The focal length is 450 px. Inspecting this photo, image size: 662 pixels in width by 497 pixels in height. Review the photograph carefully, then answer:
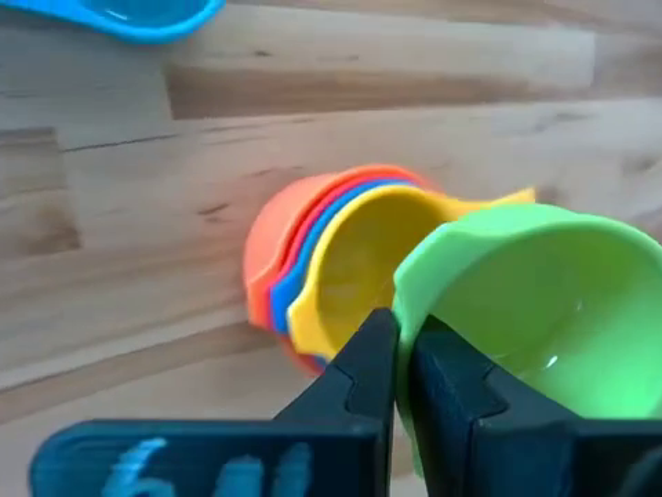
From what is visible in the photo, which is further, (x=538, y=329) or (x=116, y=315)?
(x=116, y=315)

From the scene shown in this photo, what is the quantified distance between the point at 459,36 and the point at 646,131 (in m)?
0.21

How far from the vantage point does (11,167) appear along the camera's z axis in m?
0.16

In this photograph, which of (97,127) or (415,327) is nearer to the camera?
(415,327)

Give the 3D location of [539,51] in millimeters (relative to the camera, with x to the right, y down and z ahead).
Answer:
(131, -123, 270)

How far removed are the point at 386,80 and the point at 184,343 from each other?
0.512 ft

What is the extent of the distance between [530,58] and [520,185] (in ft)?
0.25

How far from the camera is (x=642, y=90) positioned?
1.073 ft

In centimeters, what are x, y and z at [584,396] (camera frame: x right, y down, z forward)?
(6.6, 3.9, 11.1)

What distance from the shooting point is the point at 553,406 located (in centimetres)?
6.0

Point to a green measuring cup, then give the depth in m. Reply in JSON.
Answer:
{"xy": [566, 318], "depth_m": 0.115}

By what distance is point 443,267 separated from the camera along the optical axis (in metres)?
0.10

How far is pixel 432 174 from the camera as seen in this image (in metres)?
0.24

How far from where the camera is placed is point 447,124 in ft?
0.80

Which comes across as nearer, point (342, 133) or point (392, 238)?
point (392, 238)

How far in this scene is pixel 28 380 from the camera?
171 millimetres

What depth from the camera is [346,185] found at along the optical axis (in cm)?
16.0

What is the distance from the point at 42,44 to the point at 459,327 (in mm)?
166
